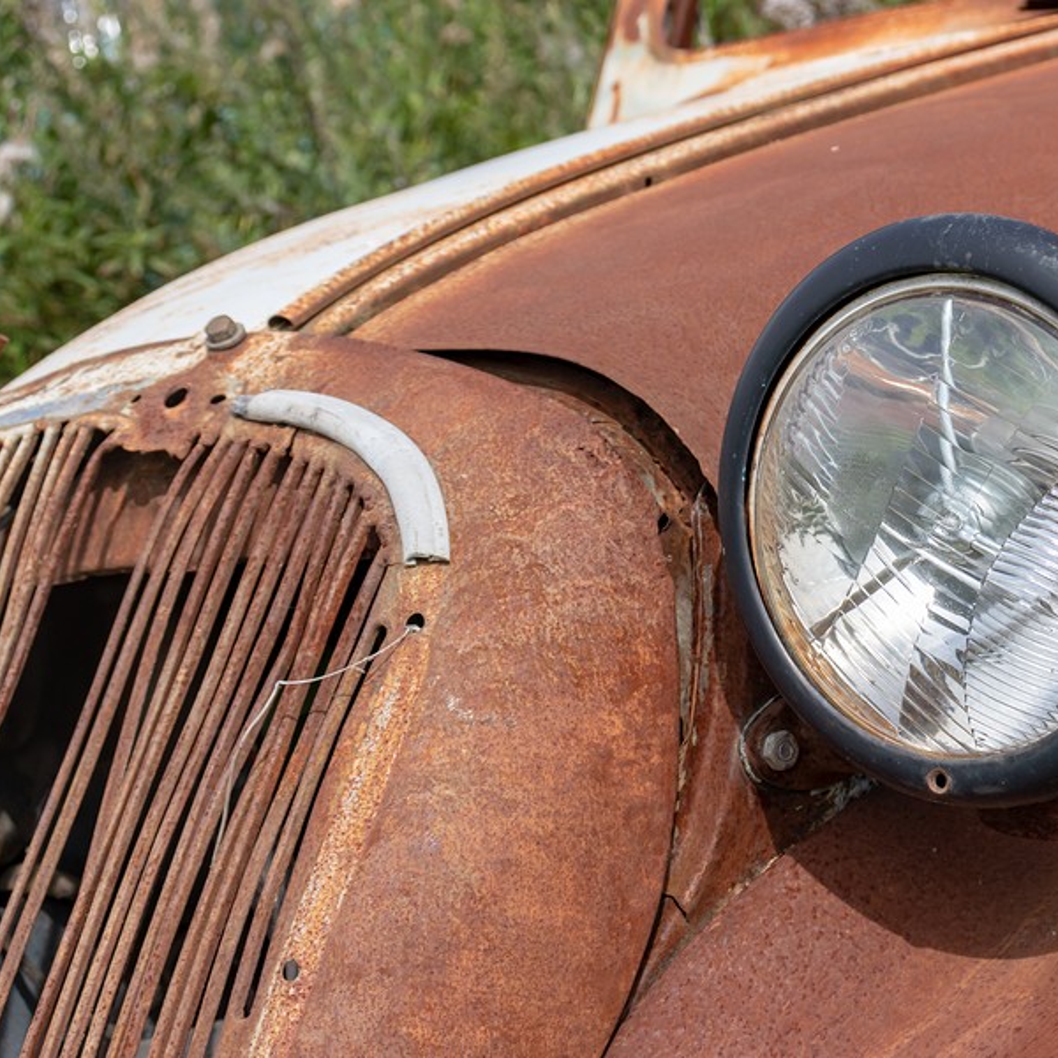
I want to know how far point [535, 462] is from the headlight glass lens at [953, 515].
About 204 millimetres apart.
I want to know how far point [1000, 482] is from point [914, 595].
About 52 millimetres apart.
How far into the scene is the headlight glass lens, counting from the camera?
Its depth is about 937 millimetres.
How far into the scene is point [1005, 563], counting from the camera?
929 millimetres.
